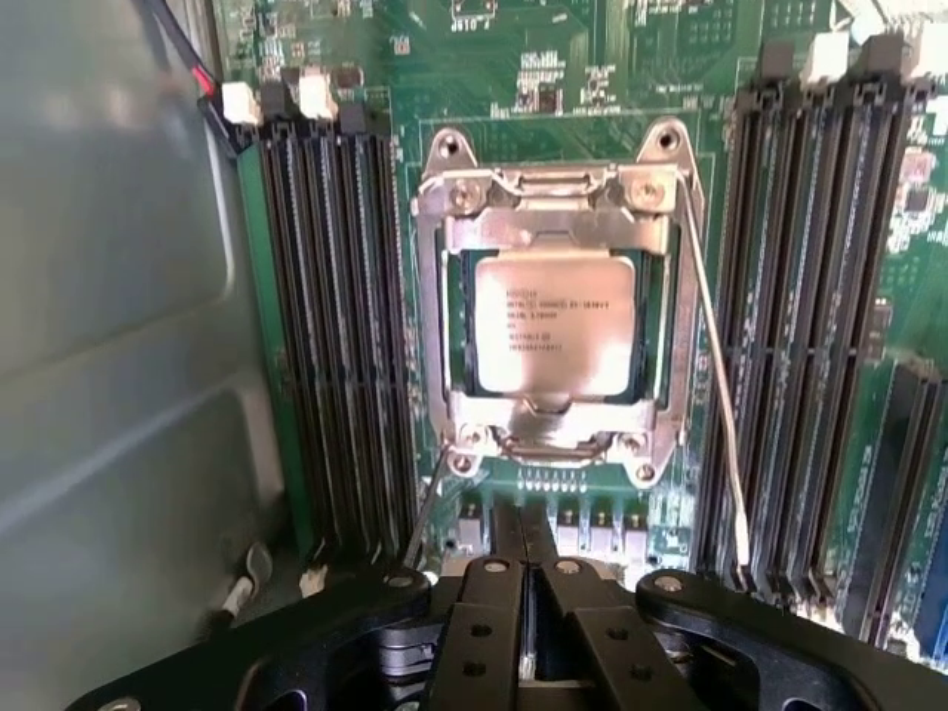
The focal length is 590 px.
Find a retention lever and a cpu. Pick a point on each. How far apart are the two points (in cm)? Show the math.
Retention lever: pixel (726, 405), depth ~ 15.9 cm
Cpu: pixel (551, 320), depth ~ 15.8 cm
Gap in the image plane ~ 5.3 cm
Depth gap = 15.9 - 15.8 = 0.1 cm
Distance = sqrt(gap in the image plane**2 + depth gap**2) = sqrt(5.3**2 + 0.1**2) = 5.3 cm
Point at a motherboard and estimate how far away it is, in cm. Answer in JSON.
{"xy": [593, 73], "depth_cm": 14.4}
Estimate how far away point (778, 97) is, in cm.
12.7
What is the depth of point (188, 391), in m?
0.155
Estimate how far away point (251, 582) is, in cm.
18.7
